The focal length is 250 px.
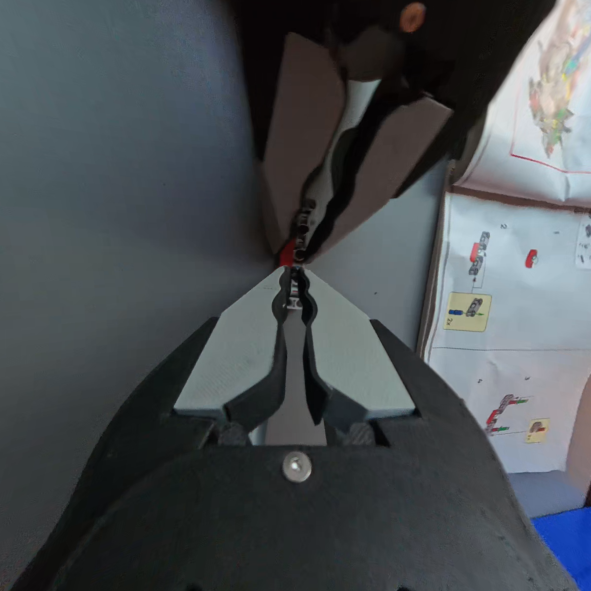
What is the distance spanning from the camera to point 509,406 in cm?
22.7

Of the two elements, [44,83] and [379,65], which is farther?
[44,83]

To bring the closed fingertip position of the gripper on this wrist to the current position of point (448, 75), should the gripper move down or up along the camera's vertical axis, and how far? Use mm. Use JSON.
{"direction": "up", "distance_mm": 64}

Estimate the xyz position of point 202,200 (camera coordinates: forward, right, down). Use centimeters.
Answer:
(15.1, -5.7, -5.8)

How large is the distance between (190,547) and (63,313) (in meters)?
0.162

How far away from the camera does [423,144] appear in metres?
0.104

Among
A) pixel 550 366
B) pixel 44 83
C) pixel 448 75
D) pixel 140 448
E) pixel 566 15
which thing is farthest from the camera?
pixel 550 366

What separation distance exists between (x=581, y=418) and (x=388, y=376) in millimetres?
350

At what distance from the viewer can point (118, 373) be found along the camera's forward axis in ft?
0.515

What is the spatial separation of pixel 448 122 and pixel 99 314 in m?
0.202

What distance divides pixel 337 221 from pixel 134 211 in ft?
0.383

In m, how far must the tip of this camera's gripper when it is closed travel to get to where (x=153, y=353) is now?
0.105

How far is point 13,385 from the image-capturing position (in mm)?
145

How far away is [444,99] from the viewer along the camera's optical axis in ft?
0.304

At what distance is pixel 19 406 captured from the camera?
148 mm

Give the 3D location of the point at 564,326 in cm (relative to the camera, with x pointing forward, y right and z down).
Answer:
(21.8, 23.6, 2.7)

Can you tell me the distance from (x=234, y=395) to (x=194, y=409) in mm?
10

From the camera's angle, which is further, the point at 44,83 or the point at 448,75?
the point at 44,83

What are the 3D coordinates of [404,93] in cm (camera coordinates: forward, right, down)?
(9.5, 4.2, -7.8)

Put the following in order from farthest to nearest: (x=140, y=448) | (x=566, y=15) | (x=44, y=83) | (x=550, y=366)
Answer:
(x=550, y=366) → (x=566, y=15) → (x=44, y=83) → (x=140, y=448)

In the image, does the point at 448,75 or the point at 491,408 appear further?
the point at 491,408

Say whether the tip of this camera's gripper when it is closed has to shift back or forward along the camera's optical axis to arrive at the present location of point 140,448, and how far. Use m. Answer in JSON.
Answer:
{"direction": "back", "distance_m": 0.097}

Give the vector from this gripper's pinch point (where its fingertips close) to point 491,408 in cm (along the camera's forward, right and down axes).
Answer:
(7.0, 17.6, 11.6)

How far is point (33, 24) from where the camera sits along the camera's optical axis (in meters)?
0.122

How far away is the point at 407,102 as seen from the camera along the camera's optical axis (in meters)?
0.093

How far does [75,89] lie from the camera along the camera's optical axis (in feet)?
0.424

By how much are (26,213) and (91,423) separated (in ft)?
0.424
